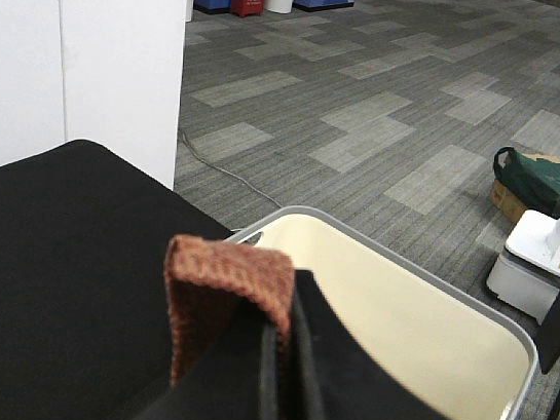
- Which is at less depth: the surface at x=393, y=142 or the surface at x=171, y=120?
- The nearer one is the surface at x=171, y=120.
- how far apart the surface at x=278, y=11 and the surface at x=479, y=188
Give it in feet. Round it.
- Straight line: 11 ft.
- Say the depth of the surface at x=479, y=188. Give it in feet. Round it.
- About 9 ft from the camera.
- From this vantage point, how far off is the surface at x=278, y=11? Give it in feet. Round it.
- About 17 ft.
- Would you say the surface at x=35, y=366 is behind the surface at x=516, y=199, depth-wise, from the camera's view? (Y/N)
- N
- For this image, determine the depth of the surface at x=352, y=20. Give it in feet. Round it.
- About 17 ft.
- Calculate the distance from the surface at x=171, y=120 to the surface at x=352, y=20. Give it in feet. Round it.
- Around 14 ft, point to point.
